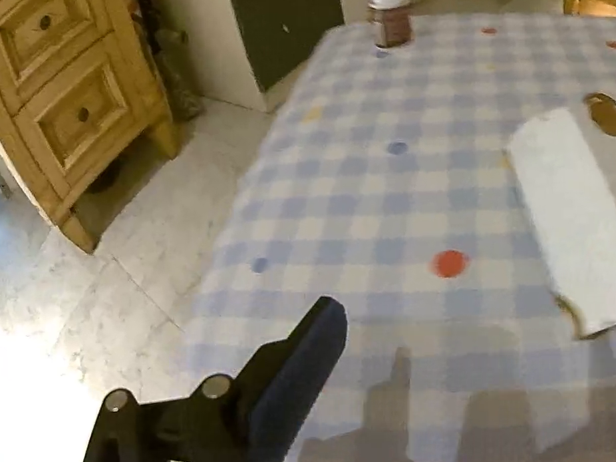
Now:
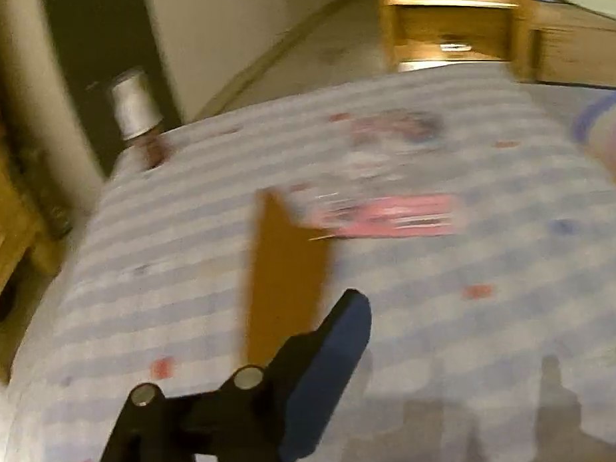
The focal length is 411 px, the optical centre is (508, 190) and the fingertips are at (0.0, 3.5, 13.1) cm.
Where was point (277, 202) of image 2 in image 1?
[614, 110]
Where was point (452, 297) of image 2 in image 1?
out of view
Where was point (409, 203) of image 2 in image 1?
out of view
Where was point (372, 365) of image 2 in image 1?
out of view
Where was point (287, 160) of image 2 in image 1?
[573, 72]
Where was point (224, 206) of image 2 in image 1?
[506, 100]
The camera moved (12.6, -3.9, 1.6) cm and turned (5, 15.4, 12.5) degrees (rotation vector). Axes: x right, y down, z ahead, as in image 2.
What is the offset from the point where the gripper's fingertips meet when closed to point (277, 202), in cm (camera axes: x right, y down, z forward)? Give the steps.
Same point in image 1: (614, 110)
Lens distortion: too large to triangulate
Estimated depth ~ 21.9 cm
Right of the camera ~ -13.9 cm
Down from the camera ~ 0.7 cm
From the fingertips = (right, down, depth) - fingertips = (-13.9, 0.7, 21.9) - (0.0, 3.5, 13.1) = (-13.9, -2.8, 8.8) cm
Between the fingers? no
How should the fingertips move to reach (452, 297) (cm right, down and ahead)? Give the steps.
Same point in image 1: out of view, so can't triangulate
Estimated depth ~ 20.7 cm
Right of the camera ~ -2.9 cm
Down from the camera ~ 5.6 cm
From the fingertips = (right, down, depth) - fingertips = (-2.9, 5.6, 20.7) - (0.0, 3.5, 13.1) = (-2.9, 2.1, 7.6) cm
Between the fingers? no
